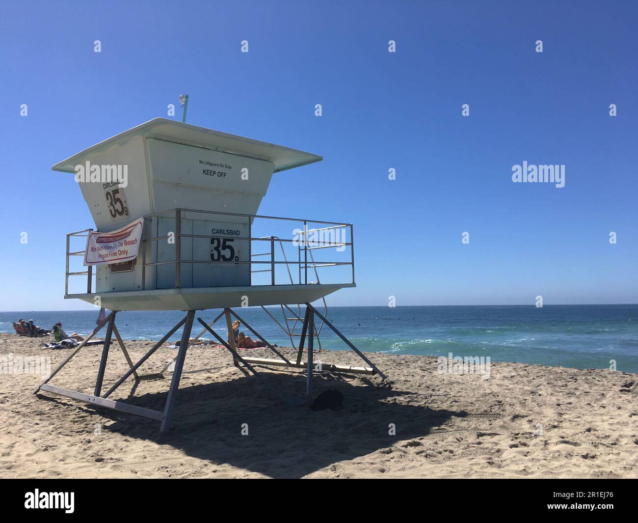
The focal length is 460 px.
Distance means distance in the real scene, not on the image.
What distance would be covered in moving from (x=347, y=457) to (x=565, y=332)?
4793 cm

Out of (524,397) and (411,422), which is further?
(524,397)

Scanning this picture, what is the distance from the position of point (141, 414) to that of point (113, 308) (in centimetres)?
302

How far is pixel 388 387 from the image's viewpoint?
36.5 feet

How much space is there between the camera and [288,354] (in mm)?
17516

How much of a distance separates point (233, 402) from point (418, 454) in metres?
4.77

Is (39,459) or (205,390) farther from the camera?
(205,390)

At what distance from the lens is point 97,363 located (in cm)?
1658

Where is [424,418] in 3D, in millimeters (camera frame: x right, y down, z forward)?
(1940, 2881, 8477)

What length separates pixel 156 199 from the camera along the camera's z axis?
355 inches

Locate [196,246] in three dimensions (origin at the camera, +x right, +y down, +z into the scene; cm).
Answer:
(-256, -32, 966)

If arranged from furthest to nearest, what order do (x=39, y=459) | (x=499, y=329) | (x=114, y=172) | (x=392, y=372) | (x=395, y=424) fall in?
(x=499, y=329)
(x=392, y=372)
(x=114, y=172)
(x=395, y=424)
(x=39, y=459)

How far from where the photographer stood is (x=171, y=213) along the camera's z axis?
364 inches

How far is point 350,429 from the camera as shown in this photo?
25.8ft

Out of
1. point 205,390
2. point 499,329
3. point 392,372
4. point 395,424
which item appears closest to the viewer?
point 395,424

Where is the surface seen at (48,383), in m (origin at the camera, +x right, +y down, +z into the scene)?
(-7.36, 3.32, 12.57)

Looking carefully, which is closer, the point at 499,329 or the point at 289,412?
the point at 289,412

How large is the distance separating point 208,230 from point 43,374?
874cm

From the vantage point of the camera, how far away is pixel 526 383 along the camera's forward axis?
467 inches

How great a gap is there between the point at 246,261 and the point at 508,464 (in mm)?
5718

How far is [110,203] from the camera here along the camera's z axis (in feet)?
33.0

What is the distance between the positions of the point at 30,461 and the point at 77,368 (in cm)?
958

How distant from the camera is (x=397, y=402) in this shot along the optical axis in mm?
9781
